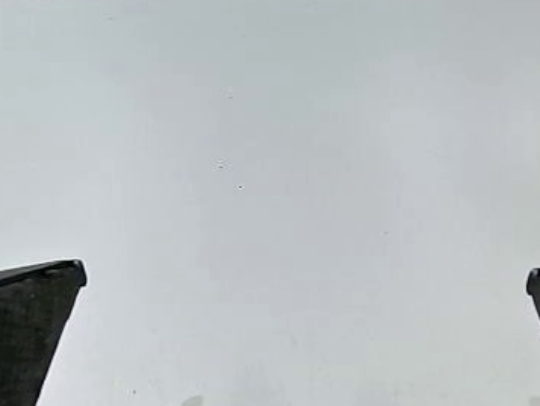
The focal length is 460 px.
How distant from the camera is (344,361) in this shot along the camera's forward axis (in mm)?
129

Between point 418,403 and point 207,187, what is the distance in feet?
0.39

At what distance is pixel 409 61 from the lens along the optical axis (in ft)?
0.88

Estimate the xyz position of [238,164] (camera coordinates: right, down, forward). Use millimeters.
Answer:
(-13, -16, 206)

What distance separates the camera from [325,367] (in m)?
0.13

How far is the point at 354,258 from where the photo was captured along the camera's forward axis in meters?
0.16

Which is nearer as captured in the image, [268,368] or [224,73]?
[268,368]

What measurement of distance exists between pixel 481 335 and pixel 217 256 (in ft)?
0.30

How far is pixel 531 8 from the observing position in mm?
311

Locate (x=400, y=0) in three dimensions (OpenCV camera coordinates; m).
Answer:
(0.093, -0.142, 0.336)

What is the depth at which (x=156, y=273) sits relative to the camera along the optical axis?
163 millimetres

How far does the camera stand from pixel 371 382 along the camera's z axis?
123 mm

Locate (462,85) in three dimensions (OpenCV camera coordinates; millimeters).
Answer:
(102, -62, 242)

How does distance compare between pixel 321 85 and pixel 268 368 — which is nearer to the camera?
pixel 268 368

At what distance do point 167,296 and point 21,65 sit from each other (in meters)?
0.21

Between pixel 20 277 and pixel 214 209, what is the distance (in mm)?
105

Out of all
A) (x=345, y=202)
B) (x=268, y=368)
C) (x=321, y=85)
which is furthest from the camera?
(x=321, y=85)

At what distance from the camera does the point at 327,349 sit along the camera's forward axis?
13.3cm

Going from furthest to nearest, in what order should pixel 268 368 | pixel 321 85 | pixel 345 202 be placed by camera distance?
pixel 321 85
pixel 345 202
pixel 268 368

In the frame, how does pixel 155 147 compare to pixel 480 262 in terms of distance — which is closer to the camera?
pixel 480 262

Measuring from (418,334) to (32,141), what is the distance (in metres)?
0.20

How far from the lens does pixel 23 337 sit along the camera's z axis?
0.08 m

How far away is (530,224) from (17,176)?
21.2cm
